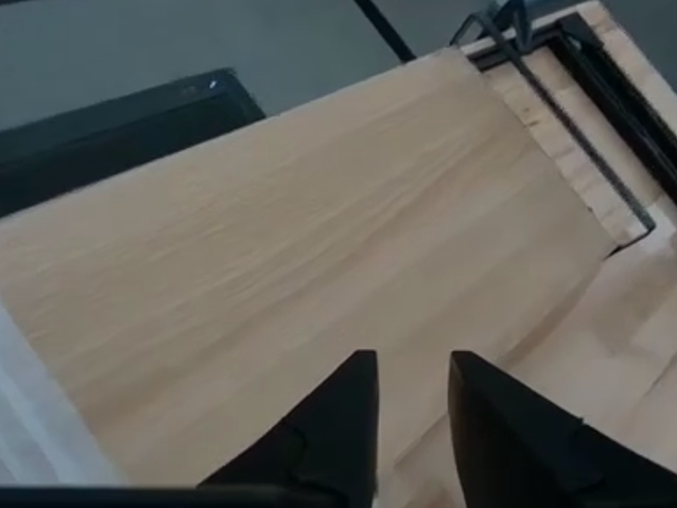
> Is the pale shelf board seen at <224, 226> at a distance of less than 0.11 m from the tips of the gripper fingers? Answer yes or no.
no
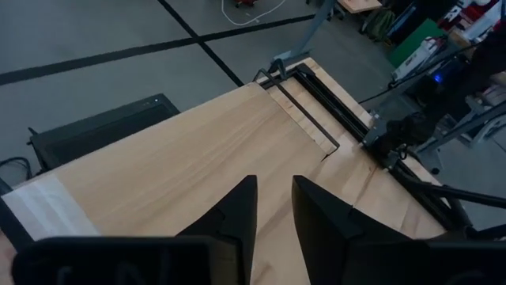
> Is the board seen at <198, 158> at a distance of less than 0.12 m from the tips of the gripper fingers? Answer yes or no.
no
